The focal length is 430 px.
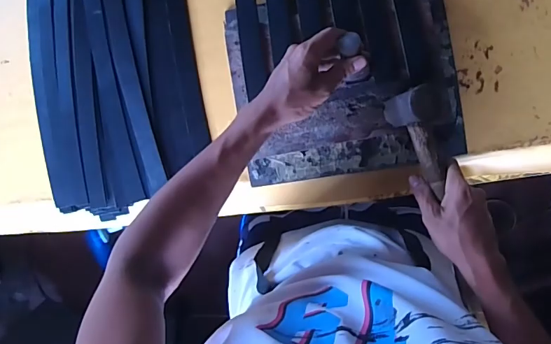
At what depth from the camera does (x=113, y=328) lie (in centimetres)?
31.0

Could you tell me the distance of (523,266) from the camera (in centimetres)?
127.2

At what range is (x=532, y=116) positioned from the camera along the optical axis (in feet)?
1.738

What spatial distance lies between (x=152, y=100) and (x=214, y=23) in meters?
0.138

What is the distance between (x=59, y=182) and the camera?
0.621m

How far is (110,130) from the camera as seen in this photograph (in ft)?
1.969

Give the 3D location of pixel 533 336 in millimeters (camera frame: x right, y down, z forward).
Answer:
(267, 185, 377)

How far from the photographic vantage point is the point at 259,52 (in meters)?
0.548

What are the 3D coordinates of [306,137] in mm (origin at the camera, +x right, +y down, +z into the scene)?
(40, -45, 559)

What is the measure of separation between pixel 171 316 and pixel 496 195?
3.480 feet

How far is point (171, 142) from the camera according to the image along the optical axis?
601mm

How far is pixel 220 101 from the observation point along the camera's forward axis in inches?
23.35

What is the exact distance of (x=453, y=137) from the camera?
542 millimetres

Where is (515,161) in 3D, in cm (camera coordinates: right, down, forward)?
(34.3, -1.0, 55.0)
